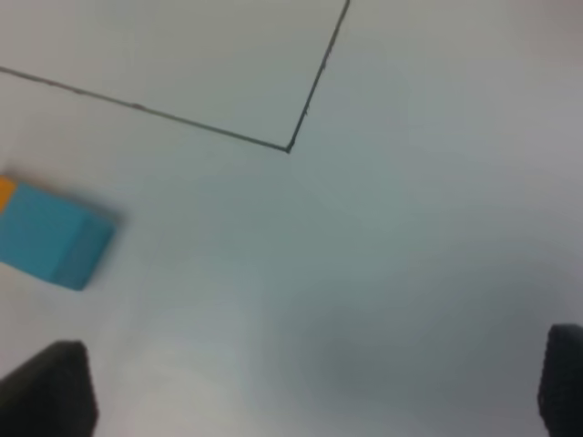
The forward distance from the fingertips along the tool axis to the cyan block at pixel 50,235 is 14 cm.
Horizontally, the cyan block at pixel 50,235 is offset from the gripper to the left.
